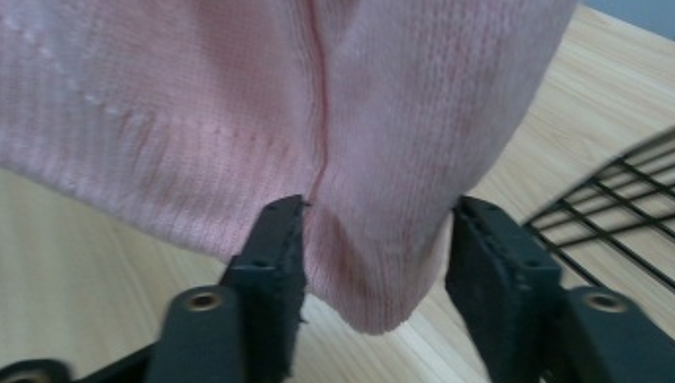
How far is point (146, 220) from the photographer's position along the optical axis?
0.143 m

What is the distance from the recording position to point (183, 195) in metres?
0.140

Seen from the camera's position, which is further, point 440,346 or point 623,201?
point 623,201

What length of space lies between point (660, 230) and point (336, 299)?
22.4 cm

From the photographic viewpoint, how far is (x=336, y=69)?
9.9 centimetres

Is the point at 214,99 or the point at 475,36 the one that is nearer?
the point at 475,36

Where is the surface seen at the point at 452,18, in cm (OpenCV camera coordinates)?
(1.9, -2.9, 7.1)

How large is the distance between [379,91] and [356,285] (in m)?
0.075

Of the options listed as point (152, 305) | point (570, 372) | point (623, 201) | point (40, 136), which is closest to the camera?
point (570, 372)

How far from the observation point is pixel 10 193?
316 millimetres

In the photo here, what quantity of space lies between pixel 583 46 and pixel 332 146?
37.0 cm

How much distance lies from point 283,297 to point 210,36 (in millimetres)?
83

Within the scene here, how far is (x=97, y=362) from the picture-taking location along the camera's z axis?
22.6 centimetres

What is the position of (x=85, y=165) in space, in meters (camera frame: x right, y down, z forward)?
(-0.078, -0.008, 0.132)

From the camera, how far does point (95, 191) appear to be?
13.6cm

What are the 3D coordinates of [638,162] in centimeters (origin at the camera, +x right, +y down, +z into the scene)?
(20.8, -2.0, 29.0)

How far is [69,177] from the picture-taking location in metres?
0.134

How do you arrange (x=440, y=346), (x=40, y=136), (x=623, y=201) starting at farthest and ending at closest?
(x=623, y=201)
(x=440, y=346)
(x=40, y=136)

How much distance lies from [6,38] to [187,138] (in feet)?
0.163

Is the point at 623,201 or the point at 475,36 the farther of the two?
the point at 623,201

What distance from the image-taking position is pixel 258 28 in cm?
11.8

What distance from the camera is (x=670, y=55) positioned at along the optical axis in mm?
370
